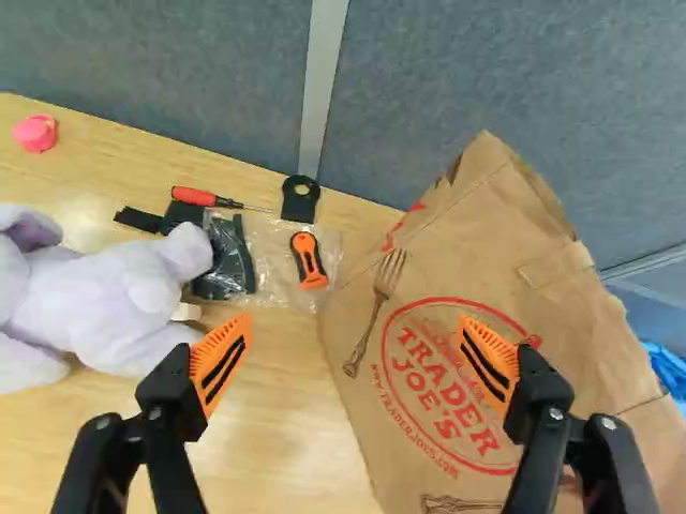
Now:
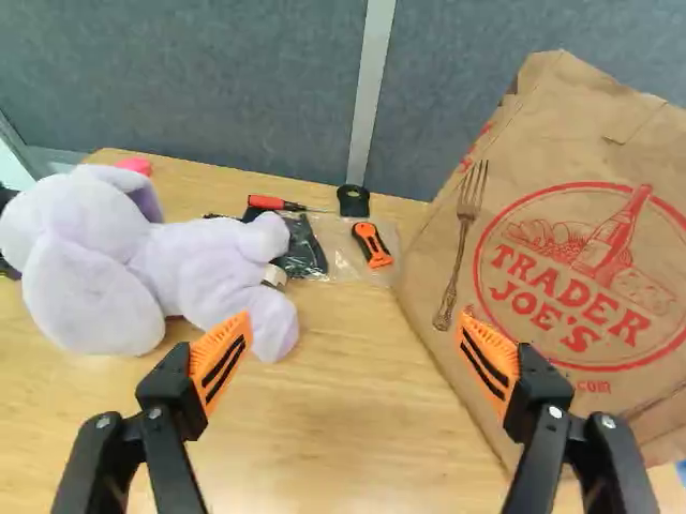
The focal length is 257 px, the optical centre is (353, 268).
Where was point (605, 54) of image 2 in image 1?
[600, 93]
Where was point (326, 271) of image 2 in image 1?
[253, 290]
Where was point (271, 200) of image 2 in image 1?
[201, 195]
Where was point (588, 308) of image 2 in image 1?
[460, 410]
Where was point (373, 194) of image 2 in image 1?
[326, 190]
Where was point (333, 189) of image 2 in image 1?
[280, 178]
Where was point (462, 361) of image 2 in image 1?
[361, 405]
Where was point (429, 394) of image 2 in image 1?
[331, 424]
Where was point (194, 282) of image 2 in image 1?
[86, 338]
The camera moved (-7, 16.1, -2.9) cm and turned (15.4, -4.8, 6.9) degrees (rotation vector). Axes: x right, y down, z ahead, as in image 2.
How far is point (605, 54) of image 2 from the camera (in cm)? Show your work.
Match in image 1: (600, 93)
Lens distortion: too large to triangulate
Depth ≈ 38.4 cm
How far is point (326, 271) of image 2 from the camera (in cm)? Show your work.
Match in image 1: (253, 290)
Lens distortion: small
With the camera's turn undone = (253, 290) rotated by (-15.4, 4.8, -6.9) degrees = (279, 373)
Disparity in y = 373 - 271 = 102 px
Pixels from centre = 373 - 268 = 105 px
Depth = (focal length * move down - pixels from centre * move ahead) / disparity = (257 * 16.1 - 105 * (-2.9)) / 102 = (4137.7 - (-304.5)) / 102 = 4442.2 / 102 = 43.6 cm
